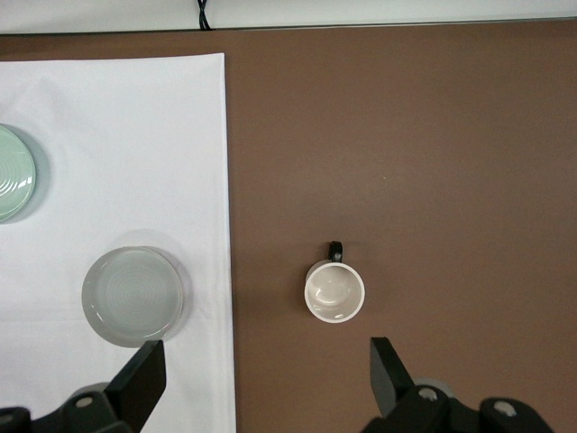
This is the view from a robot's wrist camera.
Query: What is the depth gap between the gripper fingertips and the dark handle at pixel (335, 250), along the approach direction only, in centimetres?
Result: 44
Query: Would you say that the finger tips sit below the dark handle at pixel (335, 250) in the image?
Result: yes
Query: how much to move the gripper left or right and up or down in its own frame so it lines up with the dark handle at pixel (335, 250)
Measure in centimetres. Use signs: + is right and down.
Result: [9, 5]
